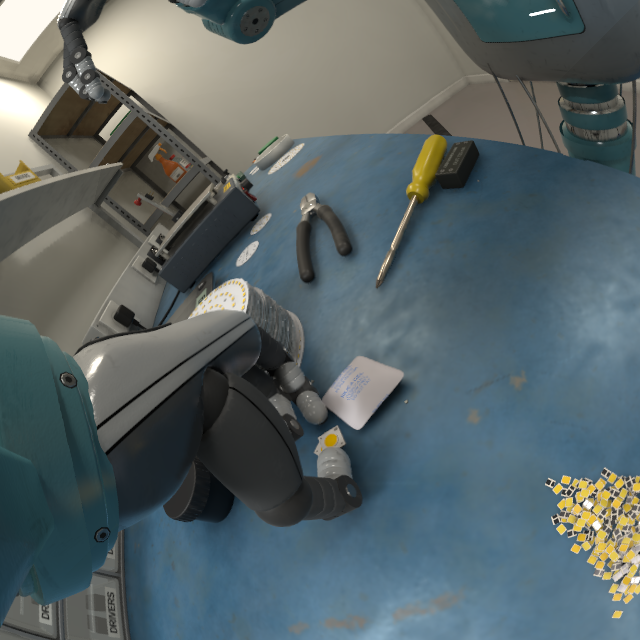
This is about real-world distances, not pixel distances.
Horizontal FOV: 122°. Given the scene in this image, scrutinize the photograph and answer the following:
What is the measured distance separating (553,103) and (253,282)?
2.32 meters

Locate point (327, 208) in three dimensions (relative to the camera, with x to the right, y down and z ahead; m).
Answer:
(0.008, -0.118, 0.303)

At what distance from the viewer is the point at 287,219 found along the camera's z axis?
405 millimetres

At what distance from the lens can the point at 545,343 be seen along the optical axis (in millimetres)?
109

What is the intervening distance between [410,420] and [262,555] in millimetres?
118

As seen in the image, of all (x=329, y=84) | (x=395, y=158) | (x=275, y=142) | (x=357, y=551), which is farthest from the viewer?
(x=329, y=84)

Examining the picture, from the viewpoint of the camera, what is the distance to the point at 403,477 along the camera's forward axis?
0.397ft

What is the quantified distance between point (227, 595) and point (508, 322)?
23.1cm

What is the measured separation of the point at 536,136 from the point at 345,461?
1963 millimetres

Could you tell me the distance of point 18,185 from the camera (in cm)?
34.4

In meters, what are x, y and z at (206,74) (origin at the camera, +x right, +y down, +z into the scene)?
(-0.845, -1.827, 1.604)

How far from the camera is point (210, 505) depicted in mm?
162

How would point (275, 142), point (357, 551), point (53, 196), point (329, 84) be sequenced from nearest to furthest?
point (357, 551) → point (53, 196) → point (275, 142) → point (329, 84)

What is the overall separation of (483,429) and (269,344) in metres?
0.11

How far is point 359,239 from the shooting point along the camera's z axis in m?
0.26

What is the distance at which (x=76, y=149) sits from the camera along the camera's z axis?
115.1cm

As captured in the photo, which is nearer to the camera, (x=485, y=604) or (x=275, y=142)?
(x=485, y=604)

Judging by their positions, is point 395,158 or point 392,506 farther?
point 395,158

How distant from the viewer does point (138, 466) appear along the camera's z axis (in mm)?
49

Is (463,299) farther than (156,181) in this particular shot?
No

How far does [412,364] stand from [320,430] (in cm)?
6.5

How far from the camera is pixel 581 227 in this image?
118 millimetres

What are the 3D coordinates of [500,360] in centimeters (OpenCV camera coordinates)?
(8.3, 1.9, 12.1)
